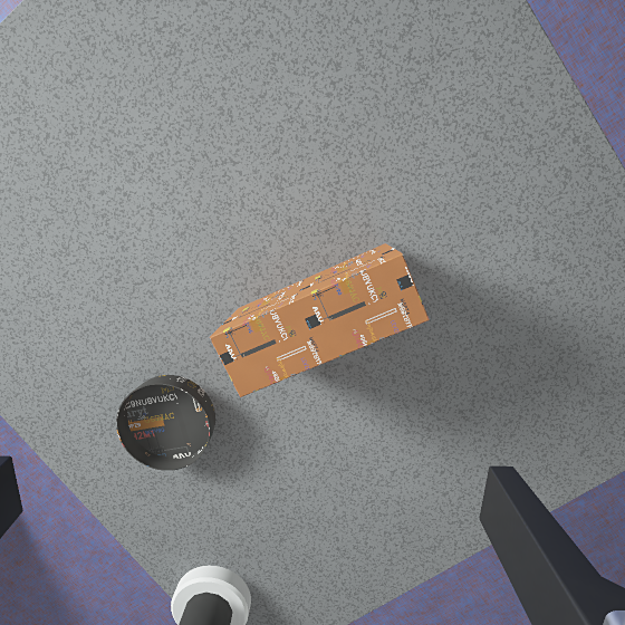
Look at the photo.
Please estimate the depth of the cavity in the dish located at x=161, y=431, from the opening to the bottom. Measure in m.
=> 0.020
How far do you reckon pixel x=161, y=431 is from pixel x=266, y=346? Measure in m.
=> 0.209
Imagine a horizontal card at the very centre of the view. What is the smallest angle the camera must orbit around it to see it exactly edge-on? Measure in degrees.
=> 77
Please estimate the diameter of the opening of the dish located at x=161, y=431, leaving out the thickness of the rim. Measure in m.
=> 0.094
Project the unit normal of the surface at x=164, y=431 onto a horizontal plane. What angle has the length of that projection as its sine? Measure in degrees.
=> 0
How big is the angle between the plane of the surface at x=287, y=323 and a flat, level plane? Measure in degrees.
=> 0
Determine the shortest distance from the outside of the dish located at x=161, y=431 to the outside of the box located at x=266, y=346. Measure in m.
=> 0.073
